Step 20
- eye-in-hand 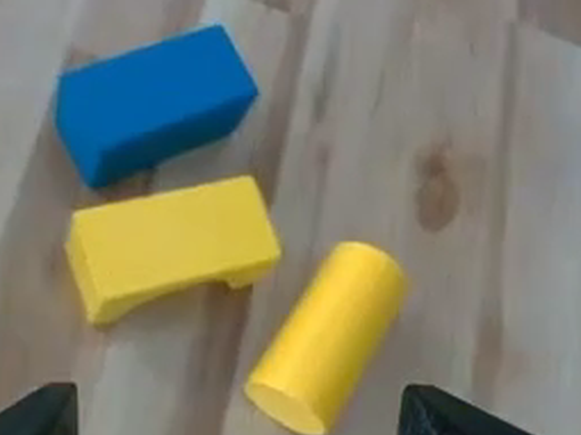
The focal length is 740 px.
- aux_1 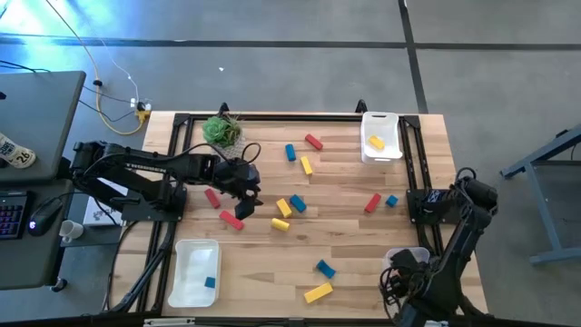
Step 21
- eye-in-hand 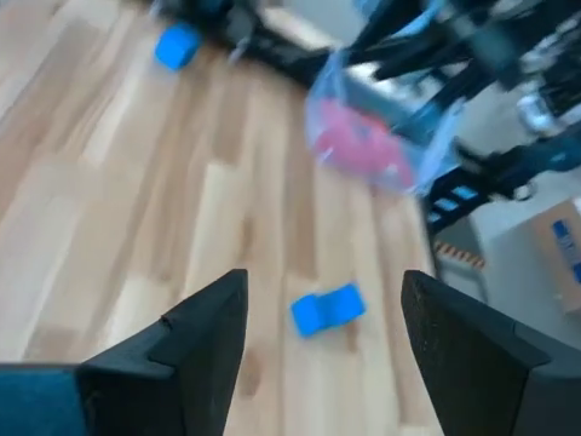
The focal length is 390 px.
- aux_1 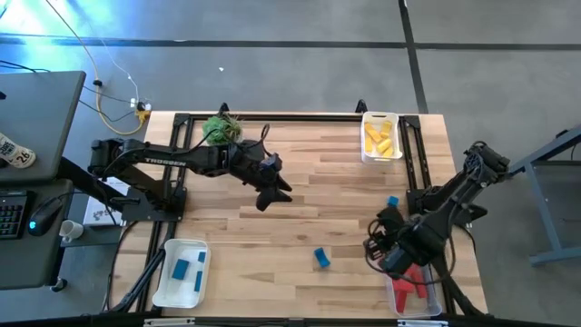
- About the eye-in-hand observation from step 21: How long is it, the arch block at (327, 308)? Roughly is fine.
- ~3 inches.
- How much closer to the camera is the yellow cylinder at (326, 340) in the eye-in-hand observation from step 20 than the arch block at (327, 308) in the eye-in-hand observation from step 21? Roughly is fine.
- 5 inches.
